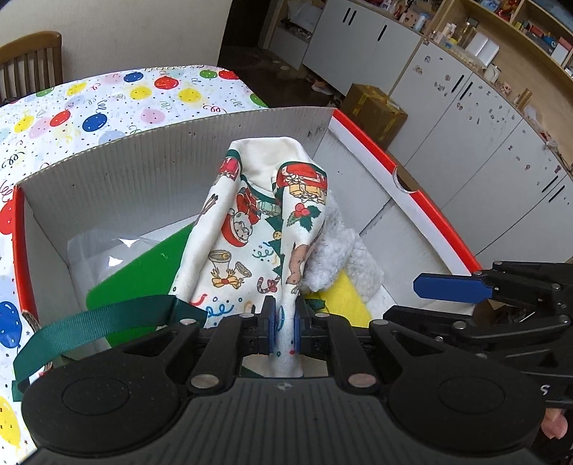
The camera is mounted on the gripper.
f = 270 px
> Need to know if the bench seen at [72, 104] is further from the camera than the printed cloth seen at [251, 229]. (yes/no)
Yes.
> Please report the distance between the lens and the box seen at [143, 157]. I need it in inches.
6.2 in.
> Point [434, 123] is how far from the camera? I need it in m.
1.400 m.
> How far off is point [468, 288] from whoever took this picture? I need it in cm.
14.3 cm.
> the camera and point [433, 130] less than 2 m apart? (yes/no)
Yes.
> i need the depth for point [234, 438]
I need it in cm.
4.0 cm.
